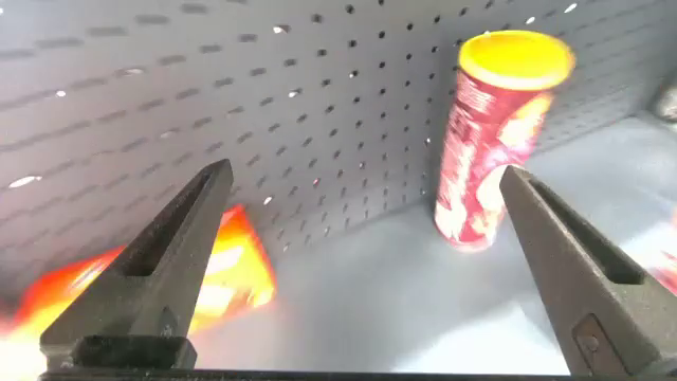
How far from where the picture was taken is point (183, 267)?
8.9 cm

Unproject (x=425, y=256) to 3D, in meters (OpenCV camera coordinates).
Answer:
(0.093, 0.061, 0.359)

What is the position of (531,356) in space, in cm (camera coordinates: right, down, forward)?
(16.9, 13.6, 29.6)

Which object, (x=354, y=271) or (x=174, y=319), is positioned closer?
(x=174, y=319)

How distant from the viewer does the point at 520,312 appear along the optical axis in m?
0.324

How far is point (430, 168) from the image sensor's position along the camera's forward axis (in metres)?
0.375

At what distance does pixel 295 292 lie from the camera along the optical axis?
0.329 m

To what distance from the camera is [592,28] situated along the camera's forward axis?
317 millimetres

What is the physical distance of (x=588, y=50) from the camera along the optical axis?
33.7cm

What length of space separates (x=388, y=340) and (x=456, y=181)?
15.4cm

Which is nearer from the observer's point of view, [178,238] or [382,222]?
[178,238]

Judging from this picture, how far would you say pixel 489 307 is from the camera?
0.326m

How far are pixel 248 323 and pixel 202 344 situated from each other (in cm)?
4.1

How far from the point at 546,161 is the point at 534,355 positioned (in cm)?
27.6

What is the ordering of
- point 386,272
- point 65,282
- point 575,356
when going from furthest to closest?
point 386,272 → point 65,282 → point 575,356

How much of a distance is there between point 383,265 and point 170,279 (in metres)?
0.287

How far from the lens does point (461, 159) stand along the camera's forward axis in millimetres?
298

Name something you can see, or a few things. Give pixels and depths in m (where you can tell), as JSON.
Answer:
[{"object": "back can", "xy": [492, 138], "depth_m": 0.268}, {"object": "orange box", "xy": [229, 264]}]
